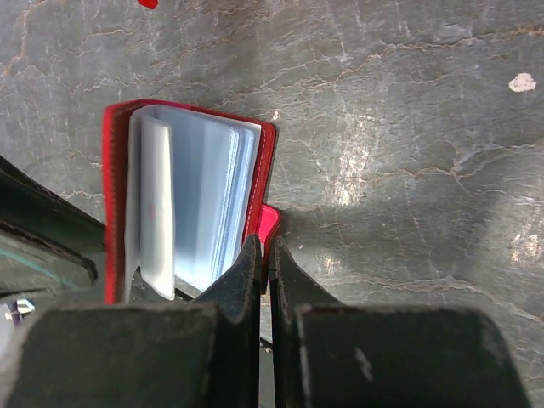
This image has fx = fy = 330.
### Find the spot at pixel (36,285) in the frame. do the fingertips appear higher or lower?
higher

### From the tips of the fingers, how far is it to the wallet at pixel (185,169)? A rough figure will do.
7 cm

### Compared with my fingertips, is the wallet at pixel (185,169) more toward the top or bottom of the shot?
top

